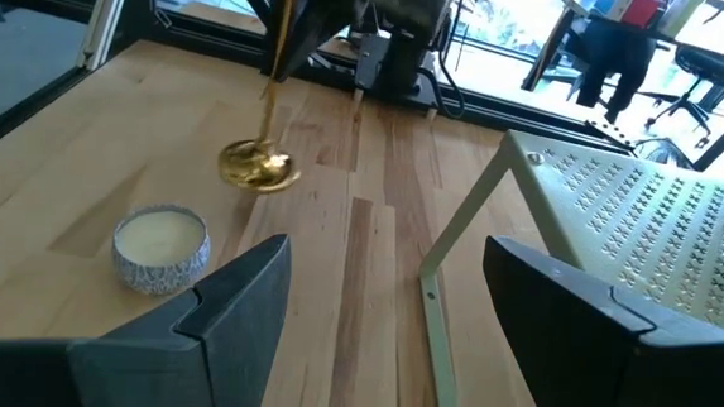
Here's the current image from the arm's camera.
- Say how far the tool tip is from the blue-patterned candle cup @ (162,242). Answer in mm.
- 226 mm.
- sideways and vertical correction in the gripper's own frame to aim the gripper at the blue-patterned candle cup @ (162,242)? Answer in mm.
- Left by 146 mm, then down by 82 mm.
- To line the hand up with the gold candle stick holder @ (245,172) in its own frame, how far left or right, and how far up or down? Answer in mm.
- Left by 115 mm, then down by 71 mm.
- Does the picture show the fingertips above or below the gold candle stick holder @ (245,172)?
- Below.
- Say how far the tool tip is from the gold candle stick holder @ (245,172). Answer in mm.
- 296 mm.
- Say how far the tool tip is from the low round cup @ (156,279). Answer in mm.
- 212 mm.
